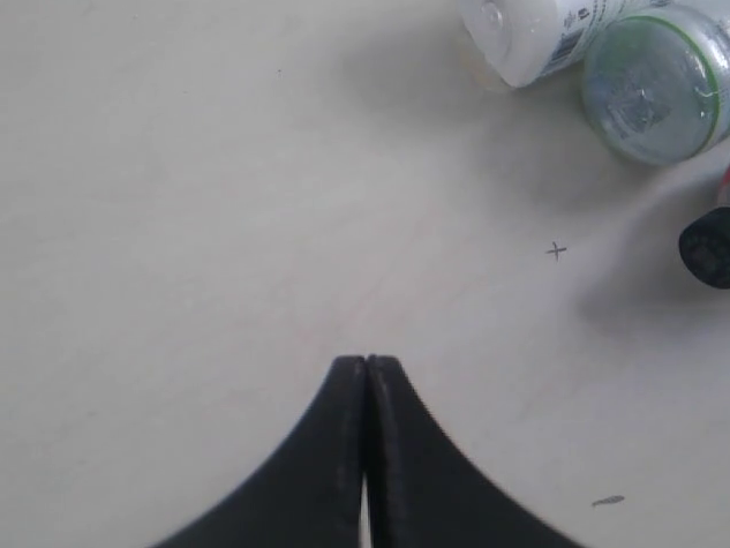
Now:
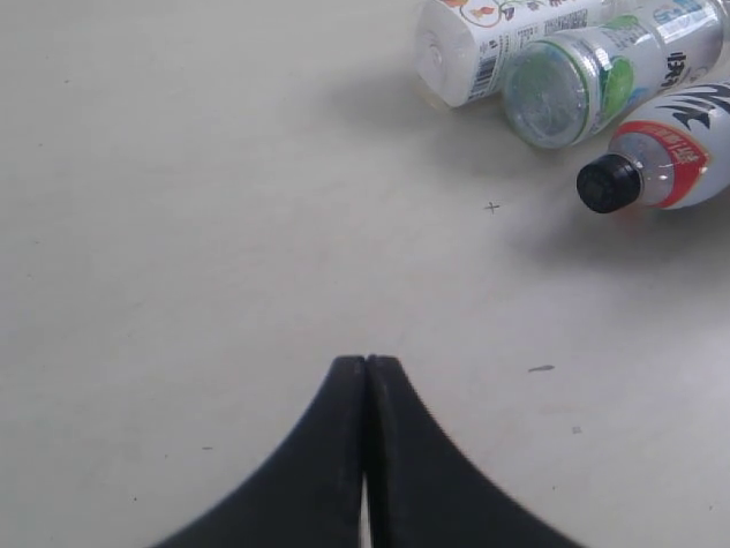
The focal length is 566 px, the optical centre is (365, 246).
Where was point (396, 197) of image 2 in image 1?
[431, 236]
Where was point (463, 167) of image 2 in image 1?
[522, 185]
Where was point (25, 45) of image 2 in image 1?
out of view
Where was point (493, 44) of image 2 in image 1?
[583, 14]
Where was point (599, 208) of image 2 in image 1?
[711, 281]
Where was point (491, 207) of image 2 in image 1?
[556, 250]
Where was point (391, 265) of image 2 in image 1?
[423, 346]
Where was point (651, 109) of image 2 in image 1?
out of view
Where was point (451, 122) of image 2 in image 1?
[510, 109]
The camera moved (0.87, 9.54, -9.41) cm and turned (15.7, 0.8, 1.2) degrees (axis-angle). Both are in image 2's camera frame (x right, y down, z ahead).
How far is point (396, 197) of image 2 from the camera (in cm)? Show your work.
In image 1: (431, 236)
Lens distortion: small
With the camera's turn undone = (431, 236) rotated by (-15.7, -0.8, -1.2) degrees = (426, 393)
Disparity in y = 393 - 197 = 196 px
Pixels from centre = 393 - 246 = 147 px
Depth = (focal length * move down - pixels from centre * move ahead) / disparity = (566 * 9.54 - 147 * (-9.41)) / 196 = (5399.64 - (-1383.27)) / 196 = 6782.91 / 196 = 34.6 cm
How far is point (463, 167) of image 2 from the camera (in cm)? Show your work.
In image 1: (522, 185)
Lens distortion: small
With the camera's turn undone = (522, 185) rotated by (-15.7, -0.8, -1.2) degrees = (515, 338)
Disparity in y = 338 - 167 = 171 px
Pixels from centre = 338 - 246 = 92 px
Depth = (focal length * move down - pixels from centre * move ahead) / disparity = (566 * 9.54 - 92 * (-9.41)) / 171 = (5399.64 - (-865.72)) / 171 = 6265.36 / 171 = 36.6 cm
